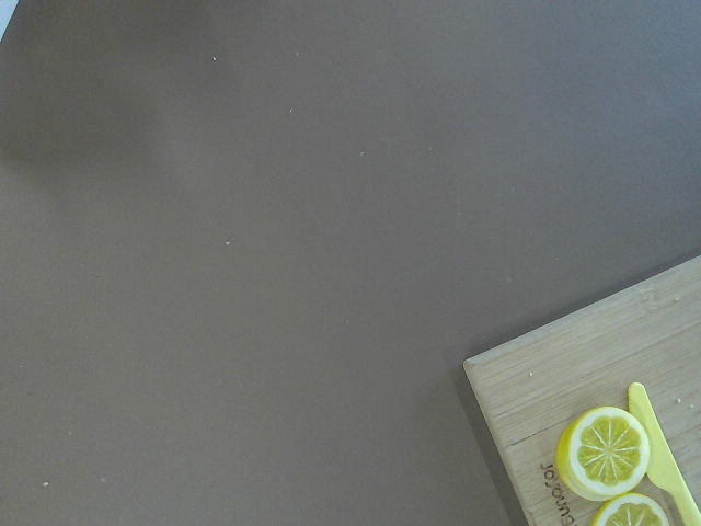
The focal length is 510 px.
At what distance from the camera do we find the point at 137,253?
1.190 ft

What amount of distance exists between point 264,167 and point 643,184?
0.29 meters

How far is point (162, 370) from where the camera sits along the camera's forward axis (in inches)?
14.16

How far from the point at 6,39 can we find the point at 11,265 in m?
0.16

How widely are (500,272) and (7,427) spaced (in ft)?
1.21

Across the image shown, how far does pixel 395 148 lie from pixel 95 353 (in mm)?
261

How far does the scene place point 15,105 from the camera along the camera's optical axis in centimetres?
36.2

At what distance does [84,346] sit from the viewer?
0.36 m

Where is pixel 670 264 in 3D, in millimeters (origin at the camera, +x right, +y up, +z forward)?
(247, 0, 391)

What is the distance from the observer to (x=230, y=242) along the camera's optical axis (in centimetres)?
36.8

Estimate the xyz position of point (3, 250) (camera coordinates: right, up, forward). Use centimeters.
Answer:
(-24.4, 1.0, 35.6)

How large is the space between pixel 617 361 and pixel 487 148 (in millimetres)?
182

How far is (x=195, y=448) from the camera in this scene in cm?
35.8

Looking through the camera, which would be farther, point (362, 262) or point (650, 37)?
point (650, 37)

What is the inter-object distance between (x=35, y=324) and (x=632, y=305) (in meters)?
0.43

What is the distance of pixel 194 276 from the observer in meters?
0.36

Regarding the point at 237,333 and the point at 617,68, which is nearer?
the point at 237,333

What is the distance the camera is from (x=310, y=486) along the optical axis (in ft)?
1.19

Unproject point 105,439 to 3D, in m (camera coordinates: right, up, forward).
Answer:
(-0.171, -0.122, 0.354)

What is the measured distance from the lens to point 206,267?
1.200ft
